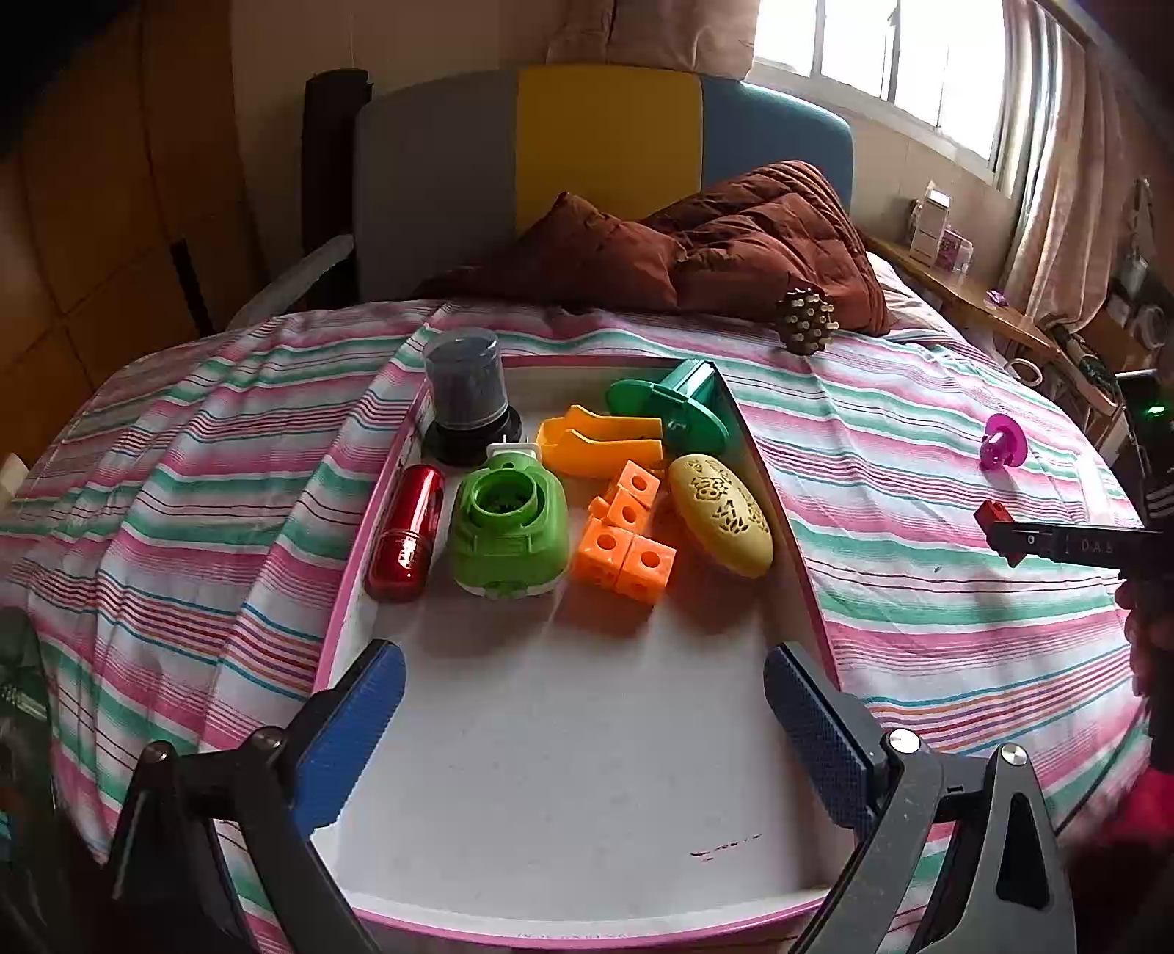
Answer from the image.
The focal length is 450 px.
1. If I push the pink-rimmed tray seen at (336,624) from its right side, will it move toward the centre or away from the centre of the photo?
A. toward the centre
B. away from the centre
B.
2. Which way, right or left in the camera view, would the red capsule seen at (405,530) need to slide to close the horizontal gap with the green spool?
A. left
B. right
B.
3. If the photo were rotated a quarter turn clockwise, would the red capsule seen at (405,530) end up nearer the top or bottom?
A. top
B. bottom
A.
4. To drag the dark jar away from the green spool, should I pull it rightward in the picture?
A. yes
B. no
B.
